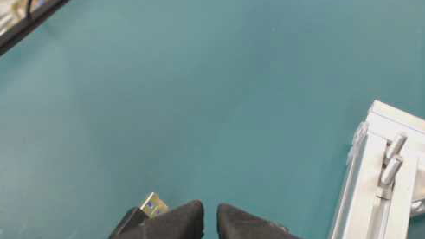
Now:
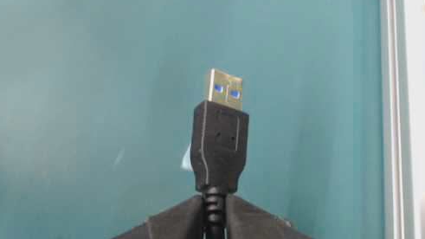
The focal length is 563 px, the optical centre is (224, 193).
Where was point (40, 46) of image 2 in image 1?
[43, 129]
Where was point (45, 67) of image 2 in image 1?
[41, 146]
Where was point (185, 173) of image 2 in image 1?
out of view
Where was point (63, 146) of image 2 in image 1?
[28, 213]
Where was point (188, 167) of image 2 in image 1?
out of view
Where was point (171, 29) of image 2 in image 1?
[158, 146]
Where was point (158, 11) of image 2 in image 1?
[153, 129]
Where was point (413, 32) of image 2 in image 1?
[359, 199]
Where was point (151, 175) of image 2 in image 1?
out of view
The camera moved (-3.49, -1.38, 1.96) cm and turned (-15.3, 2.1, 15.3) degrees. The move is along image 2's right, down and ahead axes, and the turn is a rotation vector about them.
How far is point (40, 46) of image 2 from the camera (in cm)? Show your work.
Same point in image 1: (43, 129)
Lens distortion: small
With the camera's turn undone = (43, 129) rotated by (15.3, -2.1, -15.3) degrees = (-23, 26)
Shift in x = -23 - 40 = -63 px
Pixels from centre = -23 - 224 = -247 px
Depth = (focal length * move right - pixels from centre * move ahead) / shift = (563 * (-3.49) - (-247) * 1.96) / (-63) = (-1964.87 - (-484.12)) / (-63) = -1480.75 / (-63) = 23.5 cm
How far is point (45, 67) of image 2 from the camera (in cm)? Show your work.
Same point in image 1: (41, 146)
Lens distortion: small
With the camera's turn undone = (41, 146) rotated by (15.3, -2.1, -15.3) degrees = (-19, 45)
Shift in x = -19 - 45 = -64 px
Pixels from centre = -19 - 224 = -243 px
Depth = (focal length * move right - pixels from centre * move ahead) / shift = (563 * (-3.49) - (-243) * 1.96) / (-64) = (-1964.87 - (-476.28)) / (-64) = -1488.59 / (-64) = 23.3 cm
